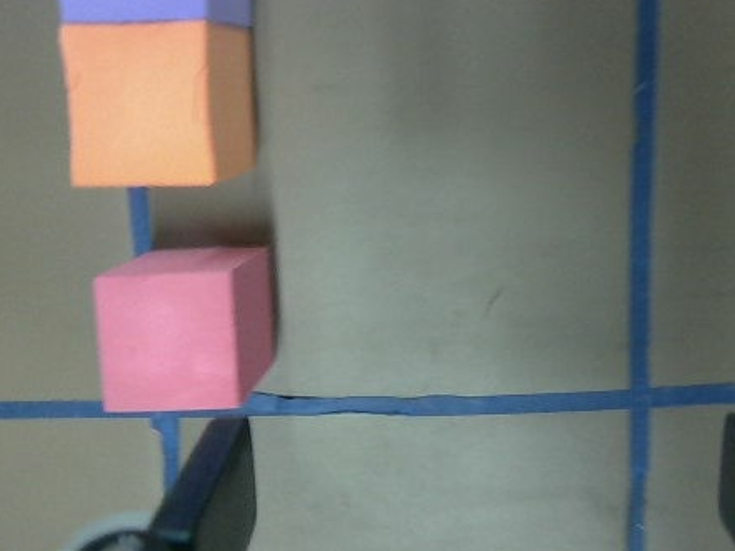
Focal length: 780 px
Seen from the camera, the orange block lies at a depth of 11.7 in.
The arm's lateral step to align the jaws with the orange block is 4.7 in left.
The gripper-frame vertical offset from the gripper line to the orange block comes out to 2.6 in up.
